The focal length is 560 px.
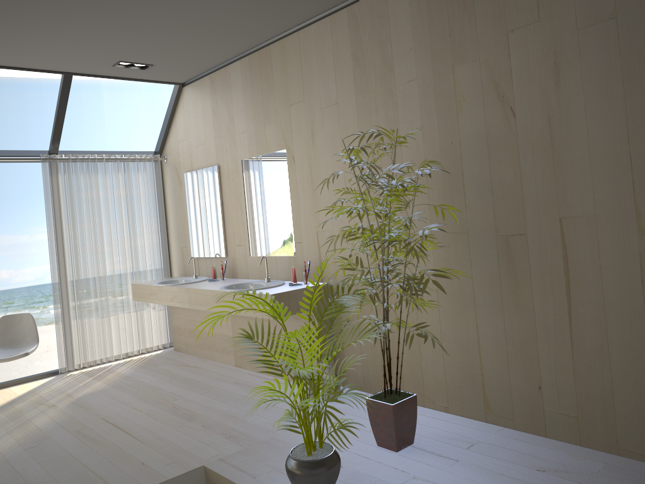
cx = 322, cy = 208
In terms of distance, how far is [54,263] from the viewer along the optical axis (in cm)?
527

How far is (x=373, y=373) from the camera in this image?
3.92 metres

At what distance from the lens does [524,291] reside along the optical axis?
3021 millimetres

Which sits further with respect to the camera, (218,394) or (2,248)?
(2,248)

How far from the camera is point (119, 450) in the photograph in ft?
10.9

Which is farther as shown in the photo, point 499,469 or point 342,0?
point 342,0

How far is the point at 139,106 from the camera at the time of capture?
51.3 feet

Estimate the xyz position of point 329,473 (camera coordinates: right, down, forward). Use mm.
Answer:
(29, 1178, 2478)

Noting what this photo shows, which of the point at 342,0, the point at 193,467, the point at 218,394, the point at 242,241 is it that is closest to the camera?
the point at 193,467

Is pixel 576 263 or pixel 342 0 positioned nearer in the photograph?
pixel 576 263

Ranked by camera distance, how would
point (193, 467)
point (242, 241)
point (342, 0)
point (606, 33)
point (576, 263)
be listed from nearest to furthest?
point (606, 33), point (576, 263), point (193, 467), point (342, 0), point (242, 241)

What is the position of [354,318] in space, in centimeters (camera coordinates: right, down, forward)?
(23, 79, 402)

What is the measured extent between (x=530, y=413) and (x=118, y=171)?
14.6 feet

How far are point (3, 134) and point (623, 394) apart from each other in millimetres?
15159

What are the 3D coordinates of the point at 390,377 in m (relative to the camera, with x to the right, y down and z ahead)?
(0.37, 0.93, 3.07)

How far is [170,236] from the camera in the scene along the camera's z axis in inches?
241

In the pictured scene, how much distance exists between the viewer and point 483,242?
3.19 metres

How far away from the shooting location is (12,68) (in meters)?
4.65

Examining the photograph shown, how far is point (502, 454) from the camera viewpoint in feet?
9.29

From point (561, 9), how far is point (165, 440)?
10.8ft

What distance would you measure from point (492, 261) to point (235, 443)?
72.1 inches

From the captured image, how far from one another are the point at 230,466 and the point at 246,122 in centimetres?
287

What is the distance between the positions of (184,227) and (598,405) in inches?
168
